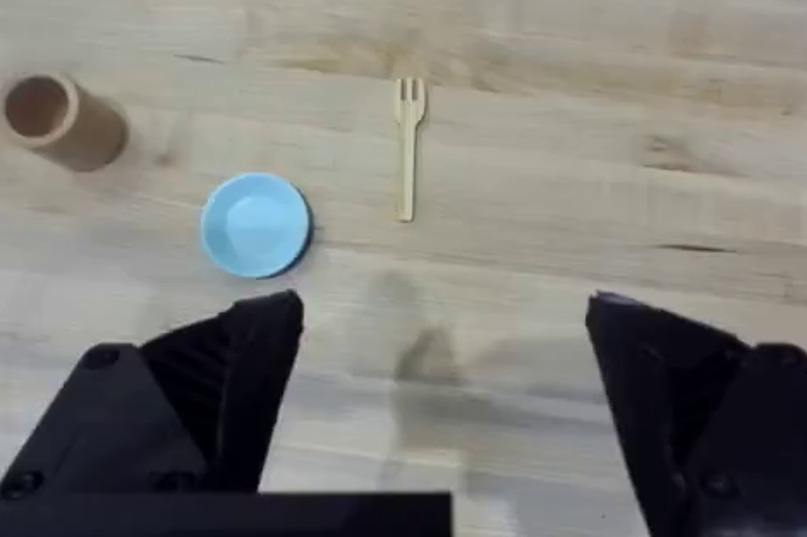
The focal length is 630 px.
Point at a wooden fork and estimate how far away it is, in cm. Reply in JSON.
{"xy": [407, 167], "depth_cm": 47.0}
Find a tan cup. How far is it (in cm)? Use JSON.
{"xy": [54, 117], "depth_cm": 45.8}
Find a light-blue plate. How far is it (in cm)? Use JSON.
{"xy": [256, 225], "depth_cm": 46.3}
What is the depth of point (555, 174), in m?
0.47
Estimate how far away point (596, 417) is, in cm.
44.6
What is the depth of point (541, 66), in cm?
48.5
